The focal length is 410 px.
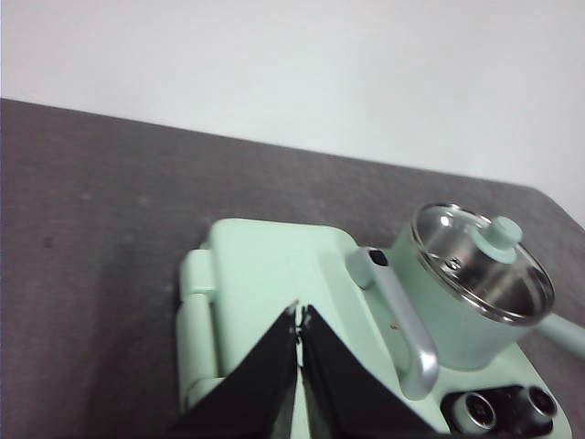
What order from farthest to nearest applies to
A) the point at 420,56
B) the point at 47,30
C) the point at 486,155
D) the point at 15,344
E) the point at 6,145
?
the point at 486,155 > the point at 420,56 > the point at 47,30 > the point at 6,145 > the point at 15,344

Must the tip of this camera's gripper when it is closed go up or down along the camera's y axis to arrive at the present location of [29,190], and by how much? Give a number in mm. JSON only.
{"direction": "up", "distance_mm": 63}

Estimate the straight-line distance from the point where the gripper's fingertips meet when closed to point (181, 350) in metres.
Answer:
0.26

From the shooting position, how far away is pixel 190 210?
54.1 cm

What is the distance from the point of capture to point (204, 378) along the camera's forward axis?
0.30m

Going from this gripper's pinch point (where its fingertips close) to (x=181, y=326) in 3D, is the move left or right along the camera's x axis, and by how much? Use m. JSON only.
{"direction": "left", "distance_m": 0.101}

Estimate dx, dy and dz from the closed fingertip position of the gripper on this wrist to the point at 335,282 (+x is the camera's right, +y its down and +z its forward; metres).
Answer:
(0.035, 0.032, 0.284)

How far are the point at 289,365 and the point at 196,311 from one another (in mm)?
265

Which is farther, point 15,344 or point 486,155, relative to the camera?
point 486,155

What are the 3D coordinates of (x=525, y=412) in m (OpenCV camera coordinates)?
(0.211, 0.180, 0.389)

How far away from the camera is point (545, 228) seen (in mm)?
887

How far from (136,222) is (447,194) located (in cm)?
60.8

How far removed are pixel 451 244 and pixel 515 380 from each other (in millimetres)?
157

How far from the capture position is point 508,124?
88.7 cm

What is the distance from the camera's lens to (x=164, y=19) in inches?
22.84

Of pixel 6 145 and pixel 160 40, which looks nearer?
pixel 6 145

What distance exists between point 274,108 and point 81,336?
0.48 m

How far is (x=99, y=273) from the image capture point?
0.42 meters

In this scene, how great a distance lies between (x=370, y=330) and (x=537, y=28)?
0.69 meters

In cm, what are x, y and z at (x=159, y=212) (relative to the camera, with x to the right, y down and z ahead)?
(-17.5, -0.9, 51.9)

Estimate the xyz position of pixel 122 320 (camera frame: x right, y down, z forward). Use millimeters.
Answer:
(-166, 95, 392)

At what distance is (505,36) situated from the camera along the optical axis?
0.74 metres

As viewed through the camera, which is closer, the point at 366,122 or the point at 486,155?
the point at 366,122

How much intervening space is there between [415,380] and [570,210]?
3.561ft

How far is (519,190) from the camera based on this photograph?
100.2cm

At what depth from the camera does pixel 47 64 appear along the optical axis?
576 millimetres

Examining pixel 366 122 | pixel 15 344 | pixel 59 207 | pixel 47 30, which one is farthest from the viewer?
pixel 366 122
